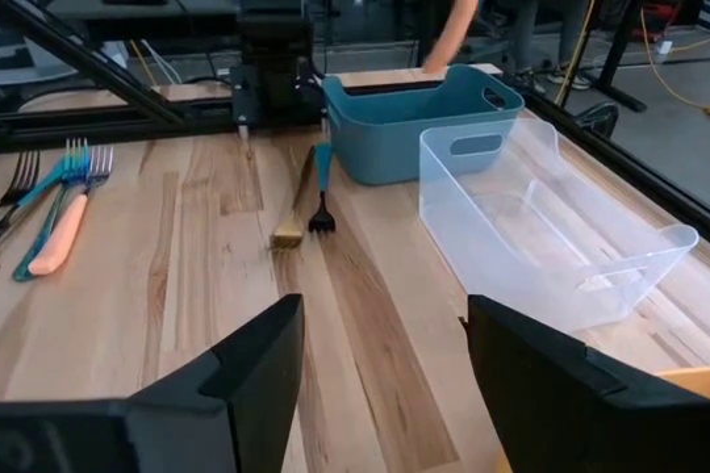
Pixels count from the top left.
**Question:** Does the orange handle @ (54,254) lie left or right of the jaws?
A: right
B: left
**Answer:** B: left

**Question:** distance from camera to the orange handle @ (54,254)?
A: 67.1 cm
B: 10.1 cm
C: 19.0 cm
D: 35.7 cm
**Answer:** D: 35.7 cm

